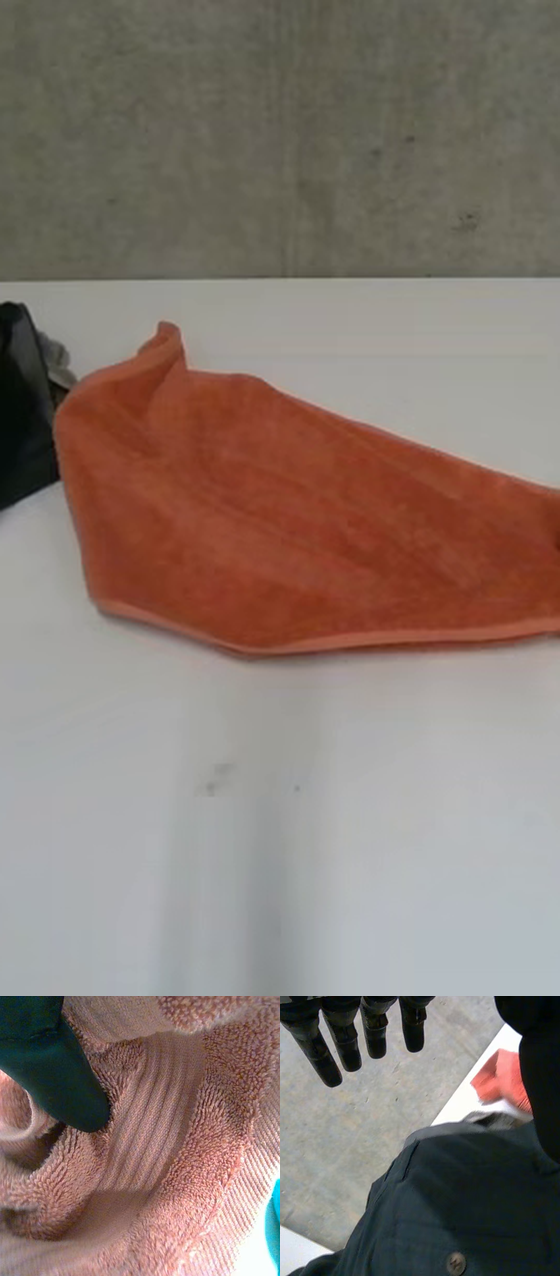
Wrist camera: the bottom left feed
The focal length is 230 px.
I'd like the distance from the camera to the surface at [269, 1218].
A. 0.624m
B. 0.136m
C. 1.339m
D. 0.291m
D.
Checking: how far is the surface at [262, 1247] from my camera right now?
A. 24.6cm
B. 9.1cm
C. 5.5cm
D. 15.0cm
A.
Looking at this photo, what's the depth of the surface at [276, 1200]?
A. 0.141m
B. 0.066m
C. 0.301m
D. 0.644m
C.
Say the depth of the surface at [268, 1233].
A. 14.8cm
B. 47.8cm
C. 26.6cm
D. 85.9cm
C.
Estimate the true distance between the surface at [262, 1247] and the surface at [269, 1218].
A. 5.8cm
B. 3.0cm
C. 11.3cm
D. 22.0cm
A.
